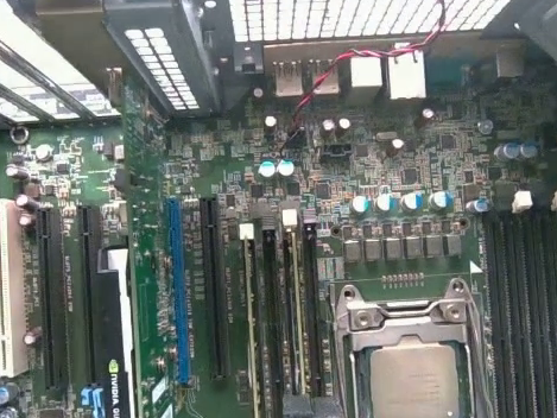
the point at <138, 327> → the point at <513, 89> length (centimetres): 22
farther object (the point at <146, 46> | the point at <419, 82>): point at <419, 82>
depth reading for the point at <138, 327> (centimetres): 17
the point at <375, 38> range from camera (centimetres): 21
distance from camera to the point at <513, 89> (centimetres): 25
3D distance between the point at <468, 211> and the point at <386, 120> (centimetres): 6
